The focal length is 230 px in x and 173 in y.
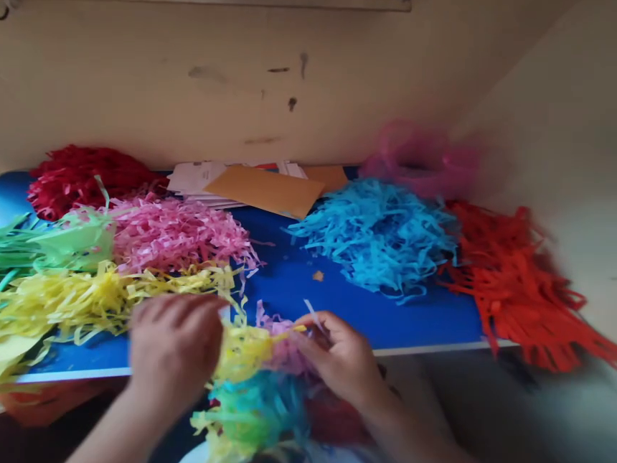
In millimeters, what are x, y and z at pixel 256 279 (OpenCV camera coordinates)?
(-102, 121, 426)

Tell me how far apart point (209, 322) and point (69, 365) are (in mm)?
288

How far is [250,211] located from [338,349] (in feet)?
1.25

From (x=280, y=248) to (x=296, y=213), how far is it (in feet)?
0.36

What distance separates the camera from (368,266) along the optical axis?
445 mm

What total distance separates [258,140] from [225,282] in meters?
0.46

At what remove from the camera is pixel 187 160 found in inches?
22.42

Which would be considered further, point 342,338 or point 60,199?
point 60,199

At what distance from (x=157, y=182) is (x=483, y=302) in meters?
0.75

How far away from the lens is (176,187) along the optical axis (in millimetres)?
495

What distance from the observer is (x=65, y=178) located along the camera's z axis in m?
0.35

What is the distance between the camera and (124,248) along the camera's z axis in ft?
1.16

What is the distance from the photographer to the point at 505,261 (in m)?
0.49

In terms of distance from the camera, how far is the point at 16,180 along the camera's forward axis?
1.354 feet

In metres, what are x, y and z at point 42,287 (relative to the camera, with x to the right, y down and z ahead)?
(-0.391, 0.113, 0.259)

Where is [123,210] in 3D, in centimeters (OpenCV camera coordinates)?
(-35.3, -5.2, 36.5)

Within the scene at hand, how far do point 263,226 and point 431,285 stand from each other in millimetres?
348

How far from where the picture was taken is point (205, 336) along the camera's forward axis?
0.649 ft

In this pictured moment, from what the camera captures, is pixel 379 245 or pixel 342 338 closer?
pixel 342 338

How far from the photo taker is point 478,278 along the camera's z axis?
49.7 centimetres
